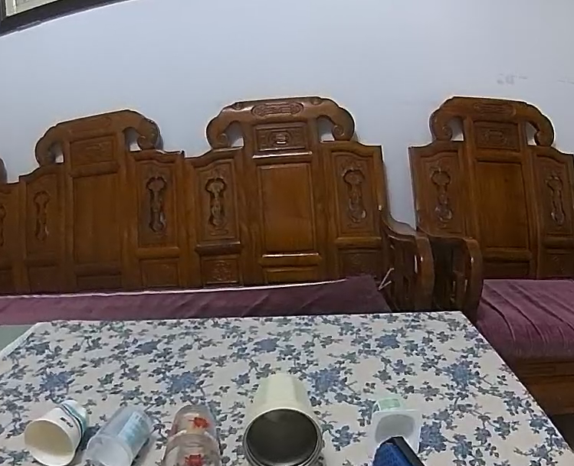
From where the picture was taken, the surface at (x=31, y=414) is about 24.0 inches away.
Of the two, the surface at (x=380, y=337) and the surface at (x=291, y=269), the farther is the surface at (x=291, y=269).
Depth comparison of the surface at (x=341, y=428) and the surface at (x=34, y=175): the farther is the surface at (x=34, y=175).
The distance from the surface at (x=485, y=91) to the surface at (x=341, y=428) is 59.2 inches.
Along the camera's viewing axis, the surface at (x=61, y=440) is 19.2 inches out.
